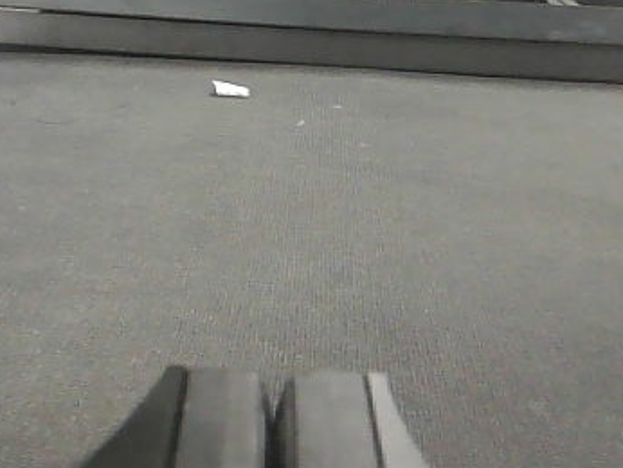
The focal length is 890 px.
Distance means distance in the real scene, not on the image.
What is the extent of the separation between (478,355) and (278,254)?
0.460 feet

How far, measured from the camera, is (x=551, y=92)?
0.92 meters

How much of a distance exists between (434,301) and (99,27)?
61.7 centimetres

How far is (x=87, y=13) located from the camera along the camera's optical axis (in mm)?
948

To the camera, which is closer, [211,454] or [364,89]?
[211,454]

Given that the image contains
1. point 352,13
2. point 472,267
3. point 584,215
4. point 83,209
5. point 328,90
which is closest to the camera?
point 472,267

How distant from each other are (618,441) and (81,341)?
231 mm

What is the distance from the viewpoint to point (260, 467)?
9.3 cm

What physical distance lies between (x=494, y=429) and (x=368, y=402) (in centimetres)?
26.8

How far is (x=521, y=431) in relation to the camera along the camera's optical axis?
36.2 centimetres

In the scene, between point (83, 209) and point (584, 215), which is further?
point (584, 215)

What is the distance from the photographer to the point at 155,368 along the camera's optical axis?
0.39m

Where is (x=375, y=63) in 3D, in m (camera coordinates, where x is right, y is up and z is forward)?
(0.068, 0.183, 0.965)

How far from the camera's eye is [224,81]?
0.88 m

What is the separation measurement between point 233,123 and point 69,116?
0.14 meters

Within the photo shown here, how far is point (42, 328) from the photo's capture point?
41.0 centimetres

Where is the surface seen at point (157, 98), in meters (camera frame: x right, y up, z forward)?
(-0.141, 0.126, 0.815)

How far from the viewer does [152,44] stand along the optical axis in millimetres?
952

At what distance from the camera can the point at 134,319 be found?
0.42 m

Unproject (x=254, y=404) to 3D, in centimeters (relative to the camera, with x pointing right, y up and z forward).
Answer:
(-0.7, -2.0, 10.3)

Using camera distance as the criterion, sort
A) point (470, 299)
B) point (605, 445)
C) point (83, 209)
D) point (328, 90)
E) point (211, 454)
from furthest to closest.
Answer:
1. point (328, 90)
2. point (83, 209)
3. point (470, 299)
4. point (605, 445)
5. point (211, 454)

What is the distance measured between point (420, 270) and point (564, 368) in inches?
4.38

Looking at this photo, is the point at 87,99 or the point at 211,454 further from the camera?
the point at 87,99
